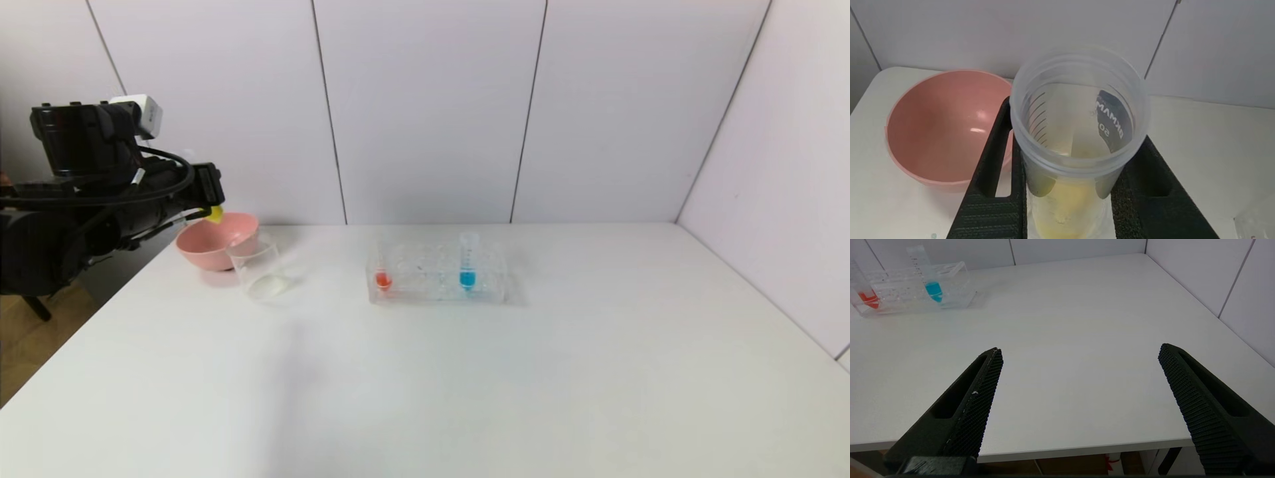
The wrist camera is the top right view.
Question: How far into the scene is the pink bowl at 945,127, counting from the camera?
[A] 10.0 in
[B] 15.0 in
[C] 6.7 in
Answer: B

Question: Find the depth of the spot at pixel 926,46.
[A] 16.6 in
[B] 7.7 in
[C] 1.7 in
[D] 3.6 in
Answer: A

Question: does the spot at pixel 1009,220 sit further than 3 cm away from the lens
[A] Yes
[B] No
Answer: A

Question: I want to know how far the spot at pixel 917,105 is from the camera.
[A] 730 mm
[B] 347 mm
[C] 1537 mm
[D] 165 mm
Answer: B

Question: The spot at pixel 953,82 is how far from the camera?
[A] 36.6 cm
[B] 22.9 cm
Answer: A

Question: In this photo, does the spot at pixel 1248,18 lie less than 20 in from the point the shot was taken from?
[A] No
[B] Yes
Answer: B

